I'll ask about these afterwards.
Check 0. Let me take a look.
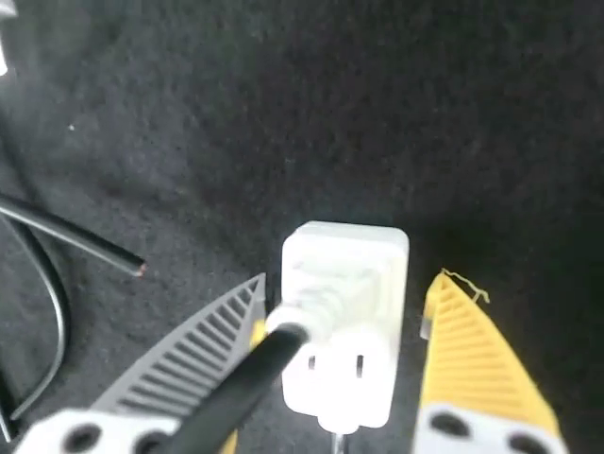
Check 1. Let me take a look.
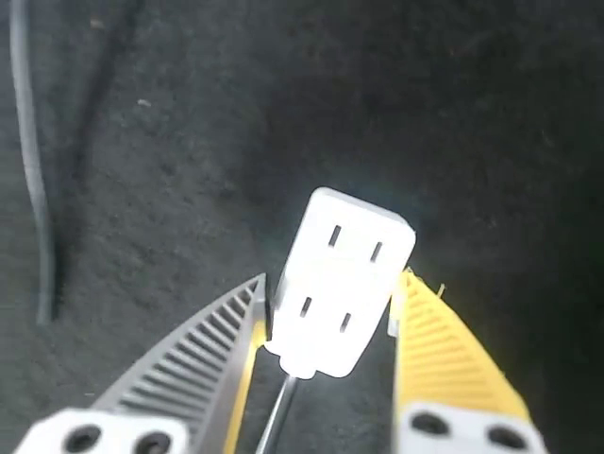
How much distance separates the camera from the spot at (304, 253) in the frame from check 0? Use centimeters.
Its depth is about 10.7 cm.
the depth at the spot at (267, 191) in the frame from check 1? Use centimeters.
About 13.7 cm.
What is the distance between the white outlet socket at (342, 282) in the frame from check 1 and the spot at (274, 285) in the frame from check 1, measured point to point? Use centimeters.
My estimate is 3.1 cm.
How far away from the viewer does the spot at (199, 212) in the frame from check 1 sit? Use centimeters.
Somewhere near 14.0 cm.
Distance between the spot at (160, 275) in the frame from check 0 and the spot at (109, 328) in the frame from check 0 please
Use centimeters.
Close to 2.7 cm.
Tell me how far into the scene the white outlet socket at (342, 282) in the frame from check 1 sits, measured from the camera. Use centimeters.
Estimated at 12.1 cm.
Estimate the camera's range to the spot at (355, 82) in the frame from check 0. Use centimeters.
About 11.3 cm.
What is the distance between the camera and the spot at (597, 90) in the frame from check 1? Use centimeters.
Estimated at 12.5 cm.
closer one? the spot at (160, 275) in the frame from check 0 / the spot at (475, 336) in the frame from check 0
Going with the spot at (475, 336) in the frame from check 0.
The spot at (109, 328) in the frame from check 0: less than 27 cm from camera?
Yes.
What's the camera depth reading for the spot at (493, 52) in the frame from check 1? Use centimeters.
Depth: 12.4 cm.
